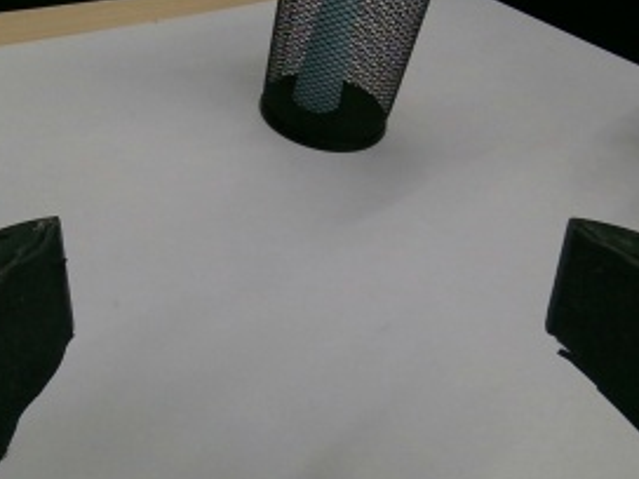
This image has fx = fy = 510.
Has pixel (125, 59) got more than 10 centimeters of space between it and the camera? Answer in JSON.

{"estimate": true}

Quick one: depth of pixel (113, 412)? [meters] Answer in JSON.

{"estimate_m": 0.168}

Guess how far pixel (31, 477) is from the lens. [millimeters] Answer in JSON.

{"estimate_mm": 148}

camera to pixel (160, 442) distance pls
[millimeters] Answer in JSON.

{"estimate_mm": 164}

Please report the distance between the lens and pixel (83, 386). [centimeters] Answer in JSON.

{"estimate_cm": 17.1}

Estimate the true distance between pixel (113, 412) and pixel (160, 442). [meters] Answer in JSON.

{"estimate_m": 0.020}

